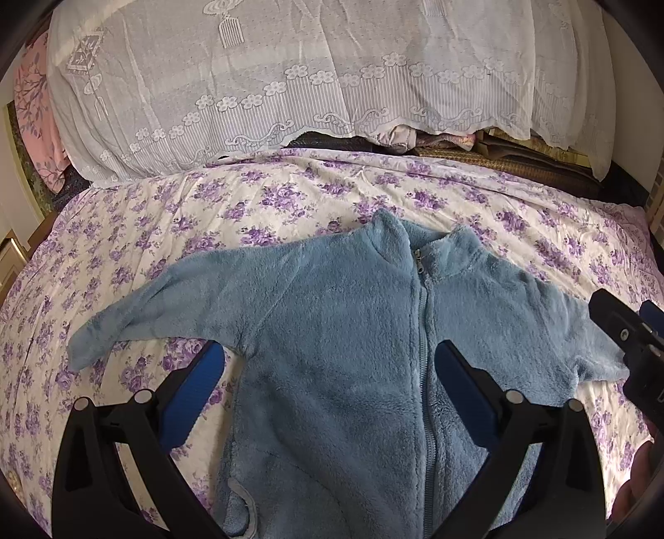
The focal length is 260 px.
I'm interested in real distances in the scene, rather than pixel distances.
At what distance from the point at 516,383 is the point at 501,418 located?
0.184 m

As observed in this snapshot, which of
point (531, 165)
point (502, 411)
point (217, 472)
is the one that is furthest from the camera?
point (531, 165)

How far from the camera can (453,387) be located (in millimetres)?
87

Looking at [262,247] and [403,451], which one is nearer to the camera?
[403,451]

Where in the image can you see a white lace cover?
(291, 75)

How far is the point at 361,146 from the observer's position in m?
0.557

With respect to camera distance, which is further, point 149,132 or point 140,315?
point 149,132

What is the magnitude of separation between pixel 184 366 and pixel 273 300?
0.387 feet

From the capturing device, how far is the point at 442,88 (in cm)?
40.8

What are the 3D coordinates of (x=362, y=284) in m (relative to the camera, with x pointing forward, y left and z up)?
(0.281, -0.037, -0.013)

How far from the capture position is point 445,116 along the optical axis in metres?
0.452

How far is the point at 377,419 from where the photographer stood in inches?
7.11

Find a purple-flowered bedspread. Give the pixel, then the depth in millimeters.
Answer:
[291,195], 412 millimeters

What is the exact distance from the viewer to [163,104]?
0.441 metres

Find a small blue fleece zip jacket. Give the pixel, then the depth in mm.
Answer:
(340, 332), 243 mm

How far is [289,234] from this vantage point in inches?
14.32

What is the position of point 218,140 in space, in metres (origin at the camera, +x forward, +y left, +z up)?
(0.539, 0.279, 0.335)

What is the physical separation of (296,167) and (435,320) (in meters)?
0.394

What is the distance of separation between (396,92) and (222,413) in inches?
25.11

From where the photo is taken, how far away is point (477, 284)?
26.7cm
